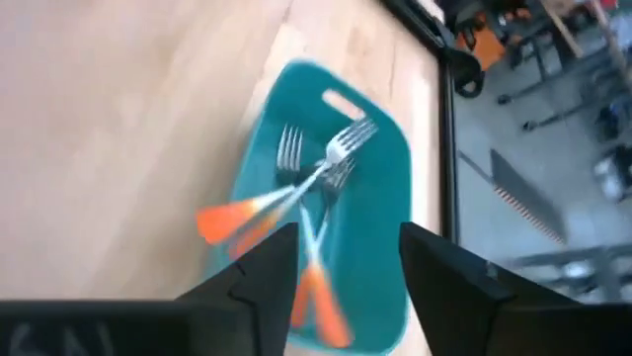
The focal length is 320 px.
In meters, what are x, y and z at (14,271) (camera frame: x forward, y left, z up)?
(0.176, 0.168, -0.050)

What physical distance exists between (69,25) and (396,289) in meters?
0.317

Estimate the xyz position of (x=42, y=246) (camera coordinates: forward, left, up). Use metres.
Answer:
(0.186, 0.161, -0.039)

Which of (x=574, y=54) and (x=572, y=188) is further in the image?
(x=572, y=188)

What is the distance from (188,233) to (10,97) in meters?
0.139

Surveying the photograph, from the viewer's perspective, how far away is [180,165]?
0.825ft

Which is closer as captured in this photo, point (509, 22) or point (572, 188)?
point (509, 22)

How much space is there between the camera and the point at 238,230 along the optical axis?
0.676 ft

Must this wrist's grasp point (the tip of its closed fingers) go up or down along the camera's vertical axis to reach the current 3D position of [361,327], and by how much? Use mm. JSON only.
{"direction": "down", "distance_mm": 93}

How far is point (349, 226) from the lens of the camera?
0.321 m

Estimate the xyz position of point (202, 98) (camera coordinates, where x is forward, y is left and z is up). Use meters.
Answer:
(0.284, 0.103, 0.072)

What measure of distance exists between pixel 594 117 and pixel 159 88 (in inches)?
206.03

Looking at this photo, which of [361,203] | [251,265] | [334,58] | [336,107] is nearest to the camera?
[251,265]

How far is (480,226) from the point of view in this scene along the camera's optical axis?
227.3 centimetres

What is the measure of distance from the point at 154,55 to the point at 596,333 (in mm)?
313

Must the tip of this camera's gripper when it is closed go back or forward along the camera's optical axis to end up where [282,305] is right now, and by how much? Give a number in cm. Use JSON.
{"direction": "back", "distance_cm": 2.8}

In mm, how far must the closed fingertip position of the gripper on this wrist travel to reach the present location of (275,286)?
42

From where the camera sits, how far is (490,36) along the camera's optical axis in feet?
9.216

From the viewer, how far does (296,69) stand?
0.827 feet

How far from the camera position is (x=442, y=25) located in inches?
25.38

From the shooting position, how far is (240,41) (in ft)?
1.093

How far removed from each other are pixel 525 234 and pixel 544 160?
50.63 inches

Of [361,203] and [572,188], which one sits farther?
[572,188]

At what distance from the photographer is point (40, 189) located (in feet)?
0.638

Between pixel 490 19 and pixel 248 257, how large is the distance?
3431 millimetres

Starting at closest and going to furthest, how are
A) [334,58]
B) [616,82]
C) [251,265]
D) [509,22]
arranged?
1. [251,265]
2. [334,58]
3. [509,22]
4. [616,82]

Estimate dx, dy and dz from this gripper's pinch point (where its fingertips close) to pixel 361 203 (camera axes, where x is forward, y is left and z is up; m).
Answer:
(0.215, -0.032, -0.005)
